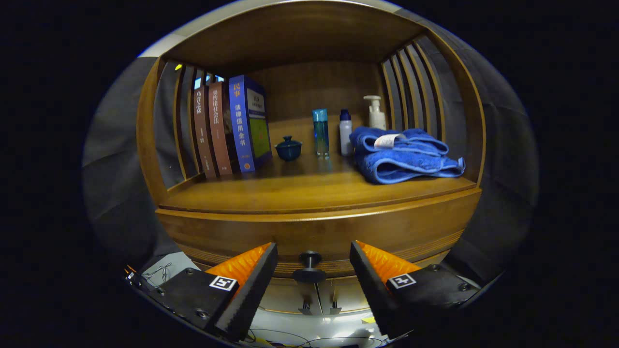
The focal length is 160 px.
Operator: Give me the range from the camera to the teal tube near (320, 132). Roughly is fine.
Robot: 39 centimeters
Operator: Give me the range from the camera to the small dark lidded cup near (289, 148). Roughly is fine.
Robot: 37 centimeters
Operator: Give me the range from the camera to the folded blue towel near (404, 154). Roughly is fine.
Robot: 19 centimeters
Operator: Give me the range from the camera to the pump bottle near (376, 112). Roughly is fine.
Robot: 38 centimeters
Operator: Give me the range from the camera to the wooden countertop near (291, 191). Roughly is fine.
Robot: 20 centimeters
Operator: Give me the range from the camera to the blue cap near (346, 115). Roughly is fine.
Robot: 41 centimeters
